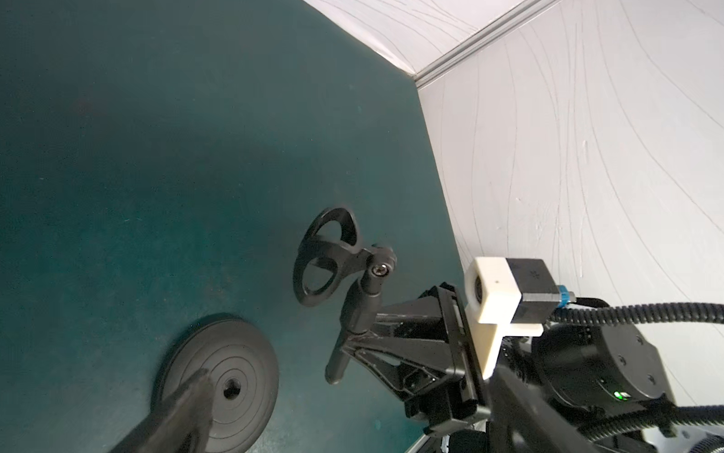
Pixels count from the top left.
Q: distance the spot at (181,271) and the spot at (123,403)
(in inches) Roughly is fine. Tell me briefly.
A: A string stretched from the spot at (181,271) to the spot at (123,403) would measure 4 inches.
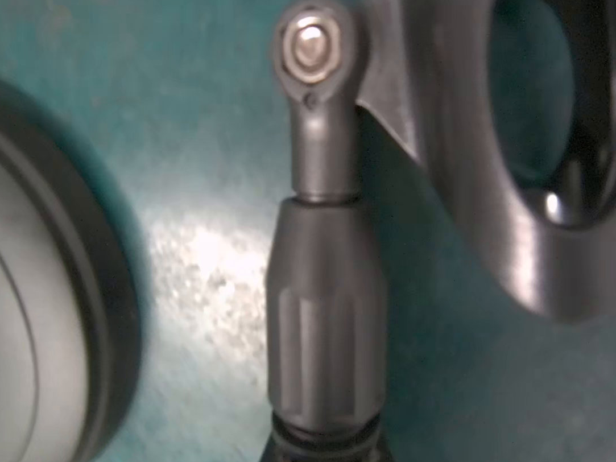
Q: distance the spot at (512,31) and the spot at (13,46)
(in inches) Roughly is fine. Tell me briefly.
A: A string stretched from the spot at (512,31) to the spot at (13,46) would measure 5 inches.
